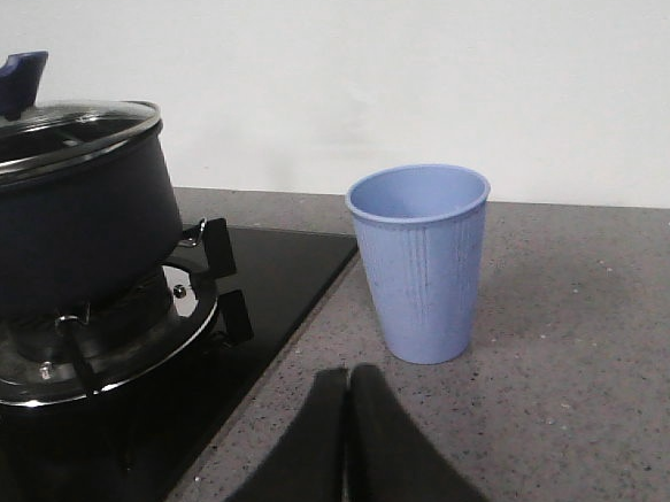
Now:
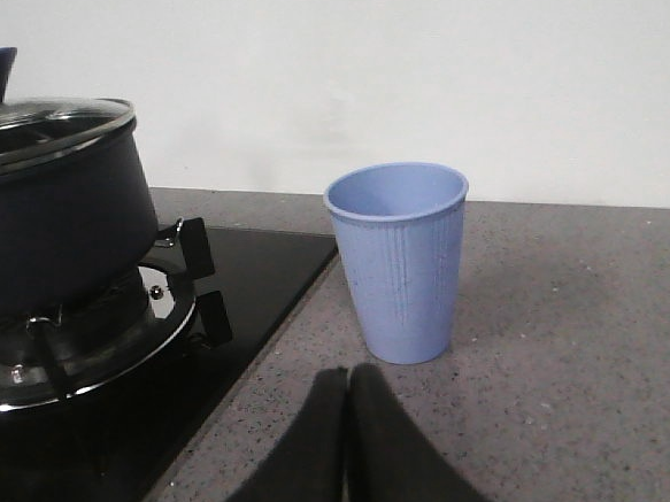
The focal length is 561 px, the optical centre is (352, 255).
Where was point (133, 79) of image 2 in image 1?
[156, 82]
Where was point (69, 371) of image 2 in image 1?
[96, 368]
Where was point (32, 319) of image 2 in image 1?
[61, 318]
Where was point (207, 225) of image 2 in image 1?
[229, 225]
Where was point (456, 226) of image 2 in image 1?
[477, 228]
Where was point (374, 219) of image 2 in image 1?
[395, 220]
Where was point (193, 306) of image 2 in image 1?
[215, 304]
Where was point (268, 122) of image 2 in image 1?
[287, 123]
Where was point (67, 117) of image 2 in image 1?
[95, 119]
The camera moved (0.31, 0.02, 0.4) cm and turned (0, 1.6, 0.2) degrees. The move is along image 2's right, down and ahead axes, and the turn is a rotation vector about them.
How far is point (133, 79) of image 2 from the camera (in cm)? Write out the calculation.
Match in image 1: (156, 82)
Lens distortion: small
Corrected for the turn = (156, 82) rotated by (0, -1.6, -0.2) degrees = (138, 81)
Parallax in x = 138 - 133 = 5 px, too small to triangulate
Depth by eye ≈ 62.8 cm
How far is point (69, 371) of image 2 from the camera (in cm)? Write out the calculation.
Match in image 1: (96, 368)
Lens distortion: small
Corrected for the turn = (96, 368) rotated by (0, -1.6, -0.2) degrees = (77, 370)
Parallax in x = 77 - 69 = 8 px, too small to triangulate
Depth by eye ≈ 35.2 cm
